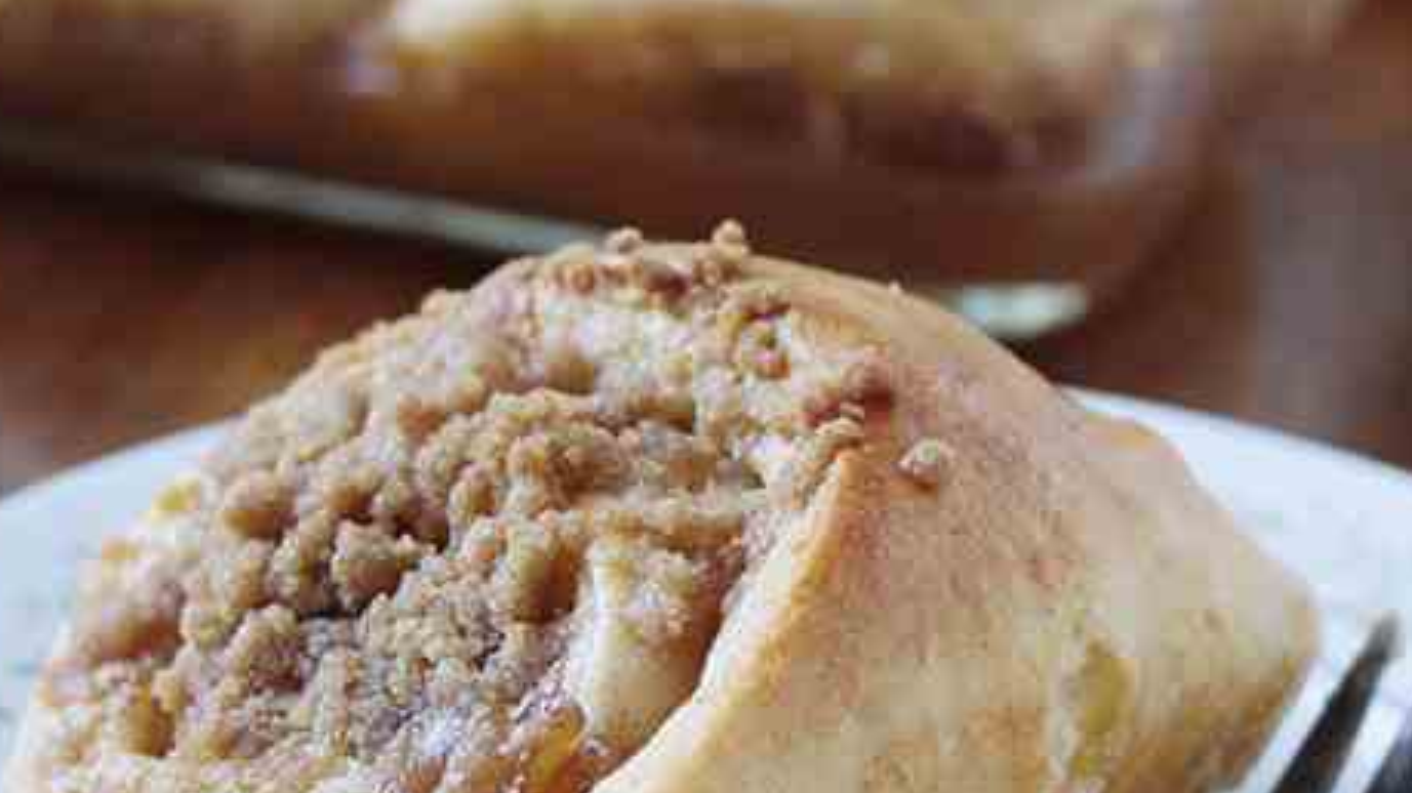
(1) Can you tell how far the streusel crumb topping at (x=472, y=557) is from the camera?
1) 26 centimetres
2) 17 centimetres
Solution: 1)
